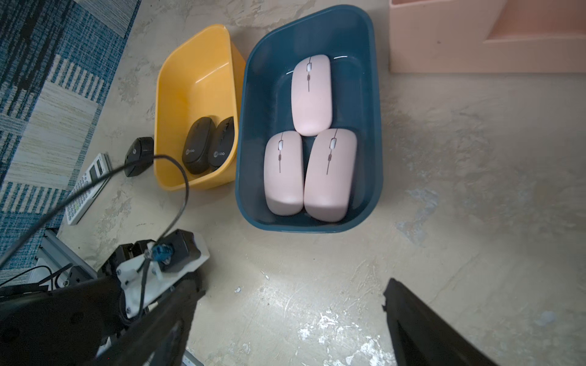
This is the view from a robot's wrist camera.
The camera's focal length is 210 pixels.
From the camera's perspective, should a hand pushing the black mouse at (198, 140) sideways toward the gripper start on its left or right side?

left

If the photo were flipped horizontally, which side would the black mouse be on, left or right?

right

